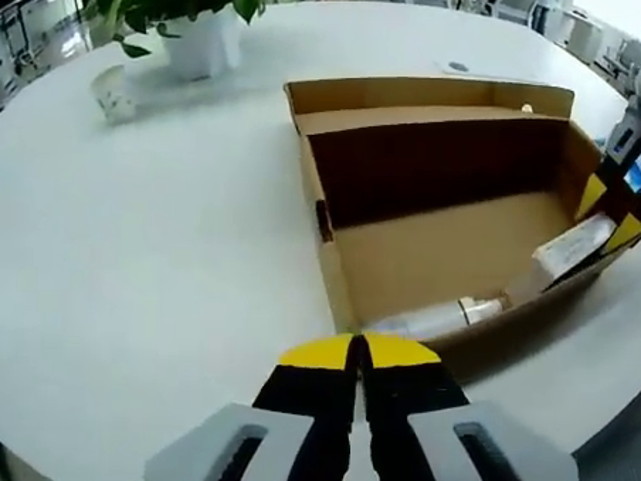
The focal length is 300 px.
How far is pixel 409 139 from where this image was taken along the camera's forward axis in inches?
8.71

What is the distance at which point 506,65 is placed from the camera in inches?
19.41

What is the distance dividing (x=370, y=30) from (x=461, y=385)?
2.370 feet

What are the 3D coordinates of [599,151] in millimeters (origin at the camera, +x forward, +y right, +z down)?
(195, 280, -81)

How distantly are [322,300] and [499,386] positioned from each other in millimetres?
159

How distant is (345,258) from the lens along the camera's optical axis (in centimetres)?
25.1

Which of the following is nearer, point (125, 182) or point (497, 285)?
point (497, 285)

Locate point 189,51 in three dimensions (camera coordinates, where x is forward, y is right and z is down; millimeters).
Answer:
(398, -235, -304)

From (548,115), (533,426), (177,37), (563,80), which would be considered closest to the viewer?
(533,426)

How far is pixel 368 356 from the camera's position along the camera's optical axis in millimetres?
95

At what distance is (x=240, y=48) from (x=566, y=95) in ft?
1.975

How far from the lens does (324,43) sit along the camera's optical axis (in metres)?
0.526

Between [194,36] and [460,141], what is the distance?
432mm

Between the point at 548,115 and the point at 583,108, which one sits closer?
the point at 548,115

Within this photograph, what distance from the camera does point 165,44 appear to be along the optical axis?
0.387 metres

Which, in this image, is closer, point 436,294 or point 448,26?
point 436,294

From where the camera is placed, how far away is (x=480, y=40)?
0.585 meters

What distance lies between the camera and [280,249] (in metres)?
0.261

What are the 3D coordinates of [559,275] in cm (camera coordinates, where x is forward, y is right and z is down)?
(16.1, 16.5, 3.1)

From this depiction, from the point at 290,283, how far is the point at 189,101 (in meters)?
0.354

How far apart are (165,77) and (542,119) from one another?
0.633m

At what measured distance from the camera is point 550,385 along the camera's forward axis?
17.3 centimetres

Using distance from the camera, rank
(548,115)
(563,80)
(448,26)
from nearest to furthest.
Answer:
(548,115) < (563,80) < (448,26)
